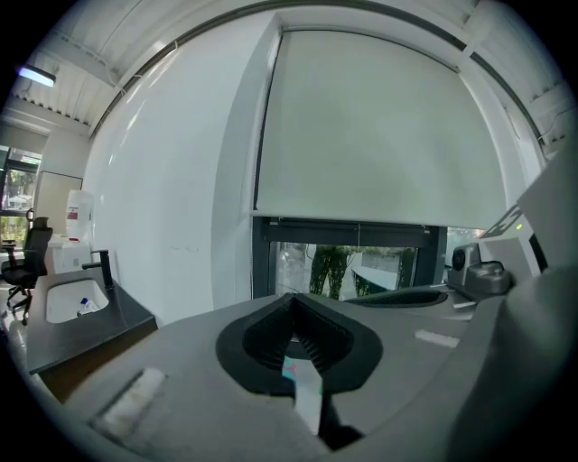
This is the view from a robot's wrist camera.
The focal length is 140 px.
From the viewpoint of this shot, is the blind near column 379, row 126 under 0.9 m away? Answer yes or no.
yes

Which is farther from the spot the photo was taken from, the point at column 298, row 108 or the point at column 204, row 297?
the point at column 298, row 108

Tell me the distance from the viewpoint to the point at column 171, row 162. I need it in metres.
0.297 m

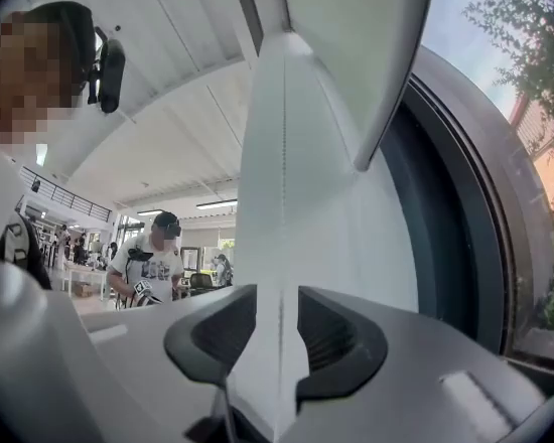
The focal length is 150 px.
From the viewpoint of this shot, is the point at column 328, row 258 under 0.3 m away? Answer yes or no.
yes

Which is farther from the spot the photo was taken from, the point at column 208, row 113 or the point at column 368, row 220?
the point at column 208, row 113

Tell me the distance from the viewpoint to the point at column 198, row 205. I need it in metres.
3.408 m

